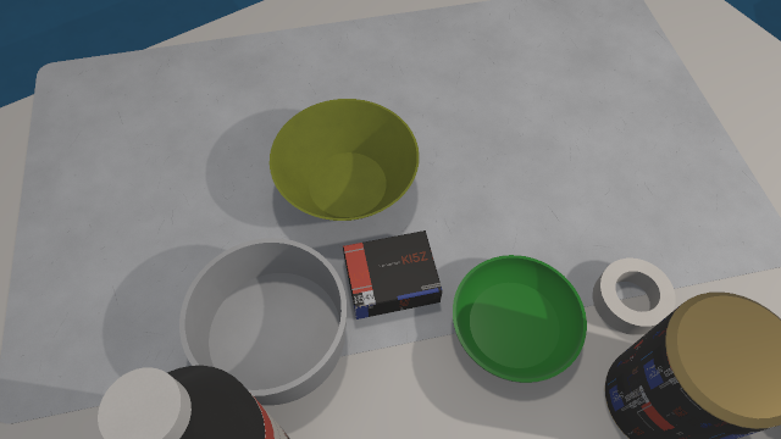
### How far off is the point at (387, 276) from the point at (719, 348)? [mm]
212 mm.

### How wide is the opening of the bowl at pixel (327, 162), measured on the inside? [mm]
113 mm.

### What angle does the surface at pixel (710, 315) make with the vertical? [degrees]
90°.

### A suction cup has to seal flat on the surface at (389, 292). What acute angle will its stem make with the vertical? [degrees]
0°.

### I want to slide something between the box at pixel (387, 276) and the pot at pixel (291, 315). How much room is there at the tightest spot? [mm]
6 mm.

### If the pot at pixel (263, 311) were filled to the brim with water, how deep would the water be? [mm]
43 mm.

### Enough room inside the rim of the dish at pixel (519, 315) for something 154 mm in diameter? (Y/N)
N.

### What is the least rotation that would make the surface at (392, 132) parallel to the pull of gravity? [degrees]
30°.

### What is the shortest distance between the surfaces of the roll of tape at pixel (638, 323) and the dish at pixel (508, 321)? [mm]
17 mm.

